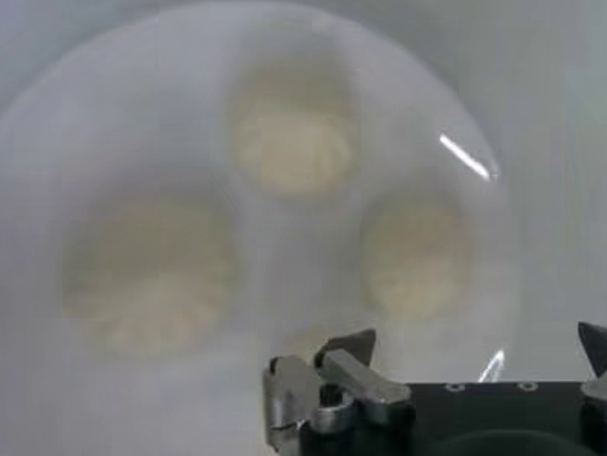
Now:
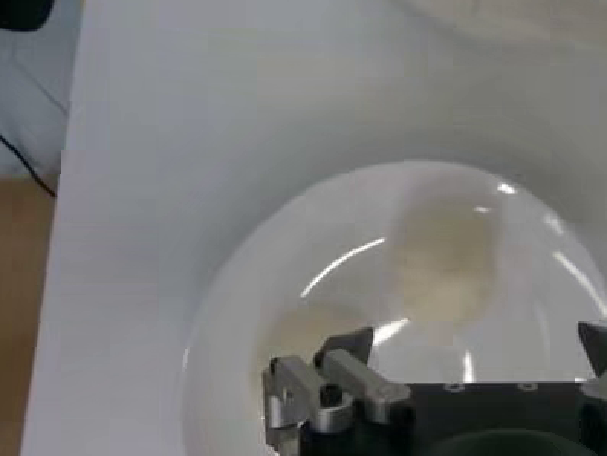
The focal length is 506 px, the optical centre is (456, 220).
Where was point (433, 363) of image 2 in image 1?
[313, 246]
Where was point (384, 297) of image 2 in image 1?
[234, 177]
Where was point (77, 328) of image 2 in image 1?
out of view
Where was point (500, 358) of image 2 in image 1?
[388, 229]
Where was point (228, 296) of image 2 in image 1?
[3, 193]
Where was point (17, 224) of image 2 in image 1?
out of view
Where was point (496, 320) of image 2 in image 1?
[373, 187]
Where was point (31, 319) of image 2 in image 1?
out of view
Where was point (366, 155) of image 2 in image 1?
[169, 11]
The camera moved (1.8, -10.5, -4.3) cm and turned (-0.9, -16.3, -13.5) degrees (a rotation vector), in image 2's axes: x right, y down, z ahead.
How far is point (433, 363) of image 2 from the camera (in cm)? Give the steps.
Match in image 1: (313, 246)
Lens distortion: small
Without the rotation = (313, 246) rotated by (0.9, 16.3, 13.5) degrees = (458, 221)
Parallax in y = 221 − 363 = -142 px
Pixels from centre = 221 − 220 = 1 px
Depth = (focal length × move down − pixels from centre × move ahead) ÷ parallax = (506 × (-10.5) − 1 × (-4.3)) ÷ (-142) = (-5313 − (-4.3)) ÷ (-142) = -5308.7 ÷ (-142) = 37.4 cm
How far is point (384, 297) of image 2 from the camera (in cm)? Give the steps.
Match in image 1: (234, 177)
Lens distortion: small
Without the rotation = (234, 177) rotated by (0.9, 16.3, 13.5) degrees = (404, 142)
Parallax in y = 142 − 297 = -155 px
Pixels from centre = 142 − 220 = -78 px
Depth = (focal length × move down − pixels from centre × move ahead) ÷ parallax = (506 × (-10.5) − (-78) × (-4.3)) ÷ (-155) = (-5313 − 335.4) ÷ (-155) = -5648.4 ÷ (-155) = 36.4 cm
